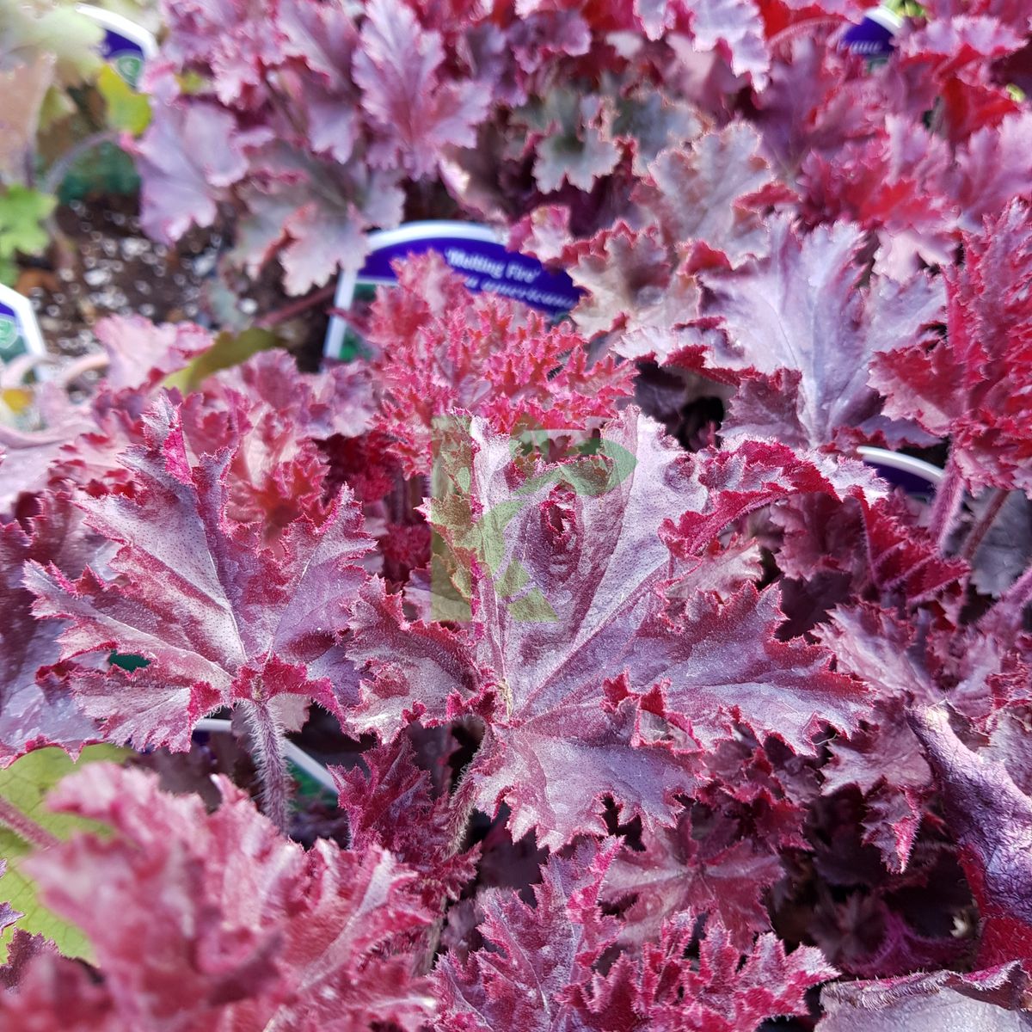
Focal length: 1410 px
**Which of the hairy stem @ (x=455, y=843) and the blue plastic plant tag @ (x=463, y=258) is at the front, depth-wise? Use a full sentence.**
Between the hairy stem @ (x=455, y=843) and the blue plastic plant tag @ (x=463, y=258), the lens is nearest to the hairy stem.

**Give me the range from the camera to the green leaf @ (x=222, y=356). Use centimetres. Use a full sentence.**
Seen from the camera, the green leaf @ (x=222, y=356) lies at a depth of 37.5 cm.

